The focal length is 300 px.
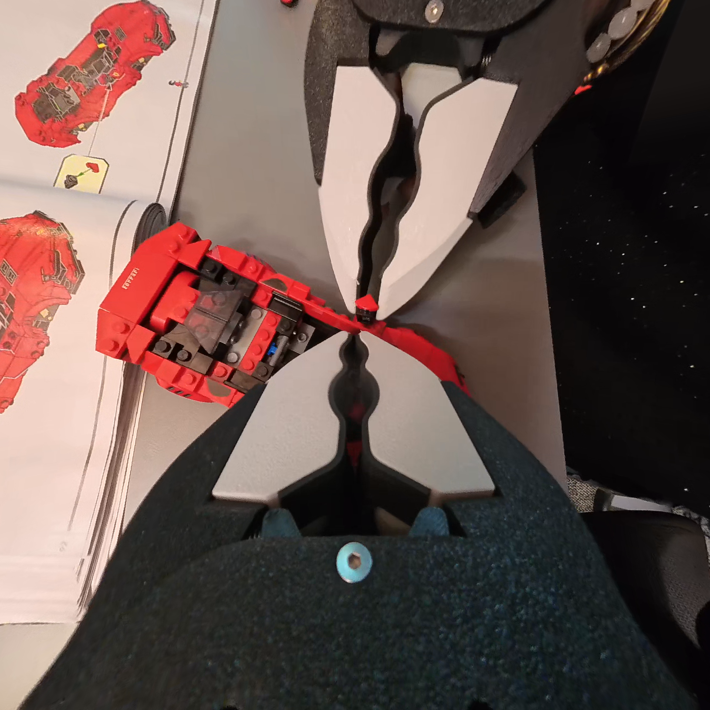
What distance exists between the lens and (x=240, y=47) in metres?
0.189

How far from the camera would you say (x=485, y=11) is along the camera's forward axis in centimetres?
9.2

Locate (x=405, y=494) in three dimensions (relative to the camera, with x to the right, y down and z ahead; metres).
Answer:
(0.011, 0.032, 0.068)

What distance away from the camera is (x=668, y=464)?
0.167 m

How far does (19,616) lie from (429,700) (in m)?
0.185

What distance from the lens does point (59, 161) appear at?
0.530 ft

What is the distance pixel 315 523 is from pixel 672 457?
19.8 centimetres

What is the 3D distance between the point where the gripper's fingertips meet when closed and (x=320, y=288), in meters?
0.042

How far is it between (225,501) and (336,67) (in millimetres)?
148

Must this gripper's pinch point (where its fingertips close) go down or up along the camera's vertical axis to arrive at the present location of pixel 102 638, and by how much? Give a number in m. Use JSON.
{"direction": "down", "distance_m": 0.052}

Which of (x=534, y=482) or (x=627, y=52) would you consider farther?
(x=627, y=52)

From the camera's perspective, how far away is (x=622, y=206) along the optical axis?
18.3cm

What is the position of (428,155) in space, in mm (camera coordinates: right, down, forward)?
(27, -73, 110)

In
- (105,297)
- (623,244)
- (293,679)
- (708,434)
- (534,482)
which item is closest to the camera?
(293,679)

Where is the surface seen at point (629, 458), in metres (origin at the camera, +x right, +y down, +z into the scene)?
(0.170, 0.064, 0.184)

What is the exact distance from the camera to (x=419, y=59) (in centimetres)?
11.3

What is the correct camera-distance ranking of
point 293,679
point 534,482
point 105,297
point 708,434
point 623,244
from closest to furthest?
point 293,679
point 534,482
point 105,297
point 708,434
point 623,244

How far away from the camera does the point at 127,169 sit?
165 millimetres

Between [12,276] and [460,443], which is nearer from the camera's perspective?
[460,443]

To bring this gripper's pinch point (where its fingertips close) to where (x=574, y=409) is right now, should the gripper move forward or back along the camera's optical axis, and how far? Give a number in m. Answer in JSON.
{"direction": "forward", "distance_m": 0.057}

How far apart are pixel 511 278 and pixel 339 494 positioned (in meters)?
0.170

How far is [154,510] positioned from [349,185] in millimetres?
124

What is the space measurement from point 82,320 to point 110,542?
0.334 ft

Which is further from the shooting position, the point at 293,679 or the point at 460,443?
the point at 460,443

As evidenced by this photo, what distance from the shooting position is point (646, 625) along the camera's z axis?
194 millimetres

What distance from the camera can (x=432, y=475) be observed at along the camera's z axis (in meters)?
0.068

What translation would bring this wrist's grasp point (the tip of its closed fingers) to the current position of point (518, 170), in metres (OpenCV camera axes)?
(0.110, -0.115, 0.055)
